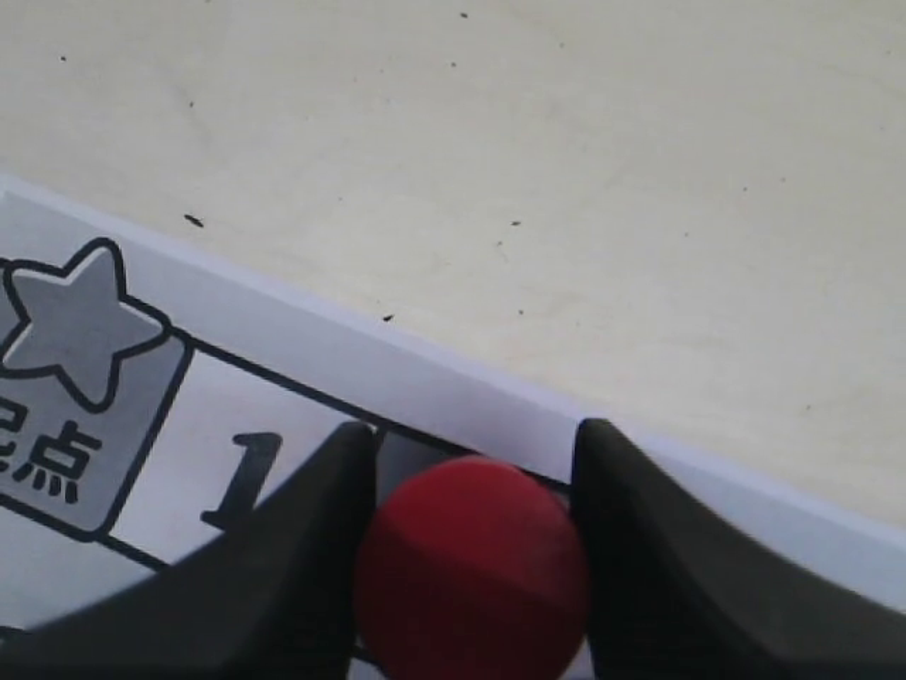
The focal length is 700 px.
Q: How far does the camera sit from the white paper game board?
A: 15.8 cm.
